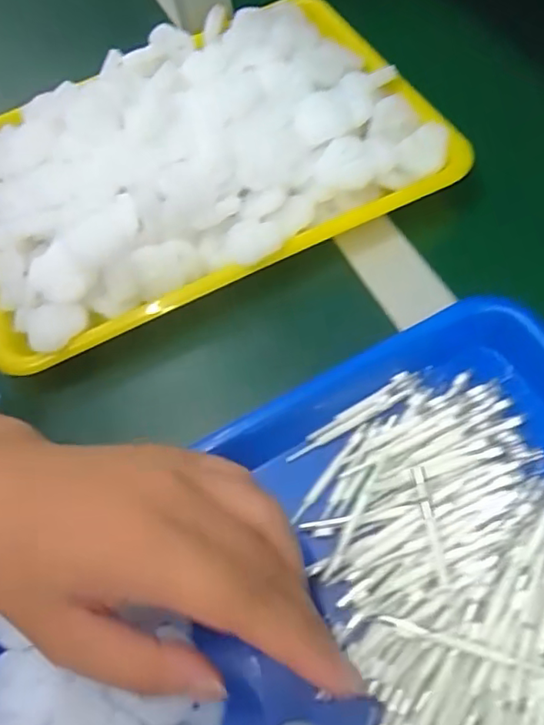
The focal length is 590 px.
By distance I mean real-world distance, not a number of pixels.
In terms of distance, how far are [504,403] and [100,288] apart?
24.2cm

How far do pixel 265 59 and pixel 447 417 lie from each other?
0.884ft

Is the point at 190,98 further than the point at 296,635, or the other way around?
the point at 190,98

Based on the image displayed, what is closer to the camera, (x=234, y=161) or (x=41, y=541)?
(x=41, y=541)

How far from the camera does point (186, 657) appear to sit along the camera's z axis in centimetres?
22.7

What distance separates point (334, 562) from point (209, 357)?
15.4 centimetres

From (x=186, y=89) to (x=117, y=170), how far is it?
8.0 cm

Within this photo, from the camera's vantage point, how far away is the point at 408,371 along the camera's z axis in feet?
1.08

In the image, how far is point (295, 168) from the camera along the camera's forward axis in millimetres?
370

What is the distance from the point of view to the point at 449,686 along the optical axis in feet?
0.86

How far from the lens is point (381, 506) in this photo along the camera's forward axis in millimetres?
298

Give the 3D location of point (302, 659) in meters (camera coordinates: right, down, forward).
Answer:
(0.010, 0.102, 0.214)

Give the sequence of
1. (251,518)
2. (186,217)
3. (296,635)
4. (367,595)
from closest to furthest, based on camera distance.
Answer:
(296,635)
(251,518)
(367,595)
(186,217)

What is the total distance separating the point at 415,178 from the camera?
38.0 centimetres

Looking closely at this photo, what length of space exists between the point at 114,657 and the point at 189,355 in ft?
0.65

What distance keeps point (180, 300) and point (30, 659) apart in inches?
8.05

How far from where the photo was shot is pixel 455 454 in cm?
29.9

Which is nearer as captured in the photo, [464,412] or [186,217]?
[464,412]

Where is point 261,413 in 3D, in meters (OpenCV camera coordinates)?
(-0.006, 0.026, 0.313)

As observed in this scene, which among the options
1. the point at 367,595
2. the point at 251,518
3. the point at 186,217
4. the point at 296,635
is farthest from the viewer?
the point at 186,217

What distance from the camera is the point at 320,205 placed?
0.38 meters

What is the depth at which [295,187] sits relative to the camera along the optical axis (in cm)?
37.3

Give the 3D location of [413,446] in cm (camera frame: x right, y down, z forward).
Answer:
(7.1, 4.1, 30.6)
